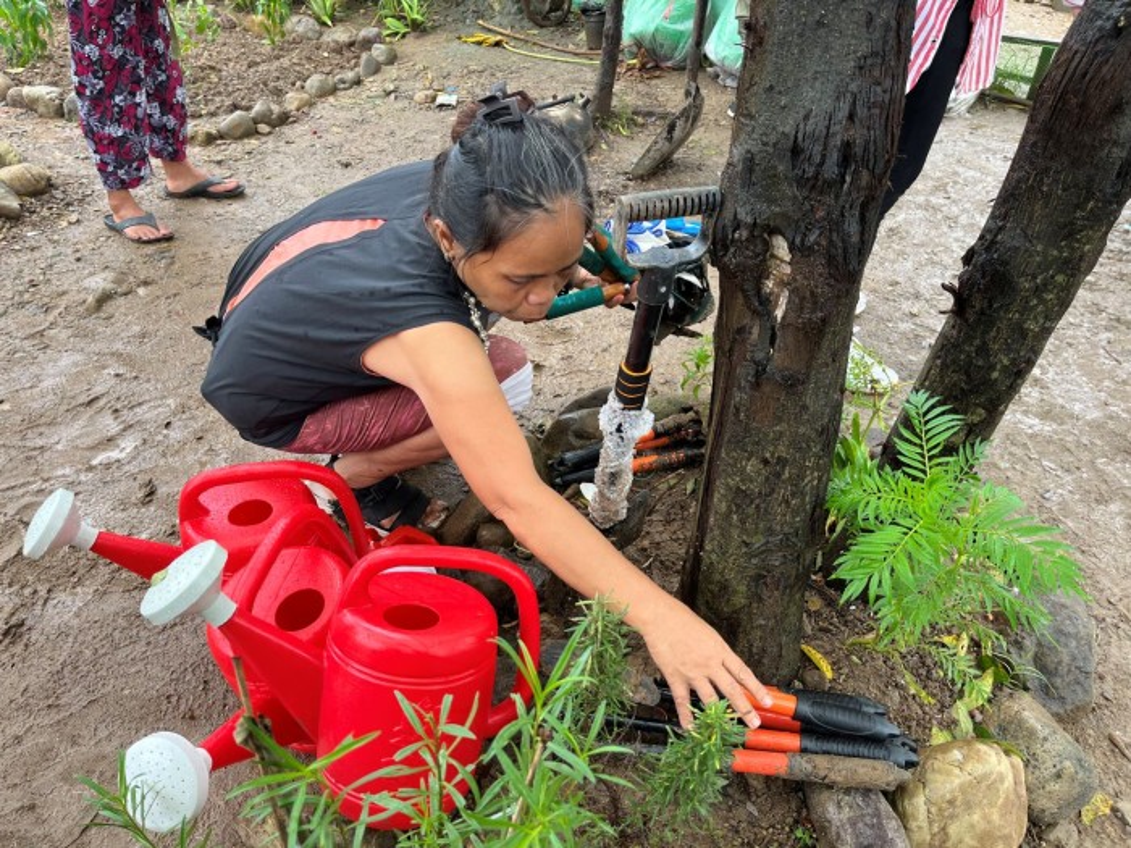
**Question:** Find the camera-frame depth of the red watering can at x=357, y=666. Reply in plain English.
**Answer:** 136 centimeters, roughly.

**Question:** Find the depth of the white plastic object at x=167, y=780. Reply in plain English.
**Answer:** 114 centimeters, roughly.

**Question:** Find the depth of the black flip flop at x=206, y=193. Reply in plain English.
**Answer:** 347 centimeters, roughly.

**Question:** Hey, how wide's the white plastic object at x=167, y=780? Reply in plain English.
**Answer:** It's about 10 centimeters across.

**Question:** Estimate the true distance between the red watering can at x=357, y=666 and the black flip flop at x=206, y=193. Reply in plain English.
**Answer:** Around 248 centimeters.

